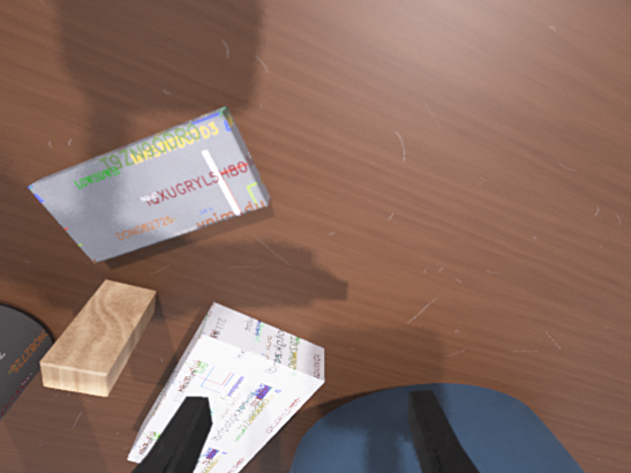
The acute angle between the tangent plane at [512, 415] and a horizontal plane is 78°.
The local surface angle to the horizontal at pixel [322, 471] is 79°.
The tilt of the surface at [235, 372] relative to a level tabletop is 0°.
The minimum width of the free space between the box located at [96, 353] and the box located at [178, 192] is 2 cm.
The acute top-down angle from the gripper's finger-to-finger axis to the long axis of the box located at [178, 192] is 18°.
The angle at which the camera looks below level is 60°.
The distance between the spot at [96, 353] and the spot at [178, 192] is 8 cm.
